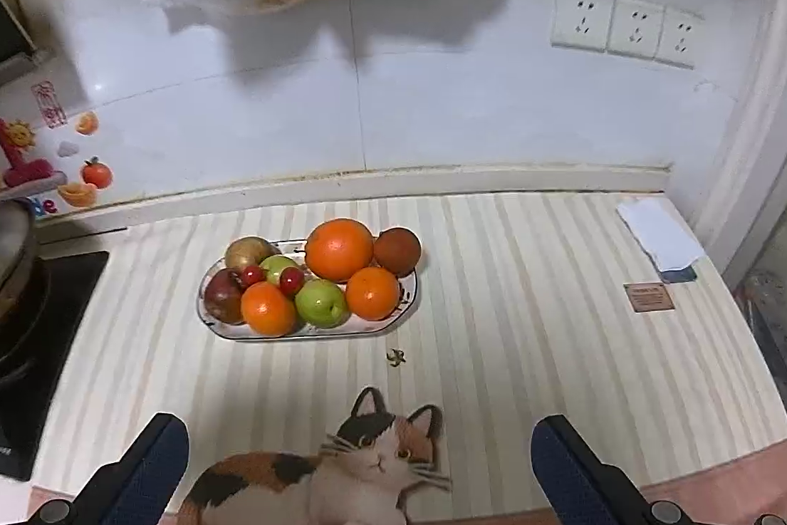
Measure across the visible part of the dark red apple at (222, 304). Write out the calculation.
Physical size ~ 6.2 cm
Edge pixels: (221, 270), (223, 323)
Apparent size = sqrt((223 - 221)**2 + (323 - 270)**2) = 53 px
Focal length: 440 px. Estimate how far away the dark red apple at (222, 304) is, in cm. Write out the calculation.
Distance from the camera = focal length * physical size / apparent size = 440 * 6.2 / 53 = 51.5 cm
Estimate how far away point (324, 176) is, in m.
0.654
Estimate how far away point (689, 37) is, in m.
0.425
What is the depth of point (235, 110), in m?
0.564
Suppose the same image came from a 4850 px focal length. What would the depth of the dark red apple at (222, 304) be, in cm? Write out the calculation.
Distance from the camera = focal length * physical size / apparent size = 4850 * 6.2 / 53 = 567.4 cm
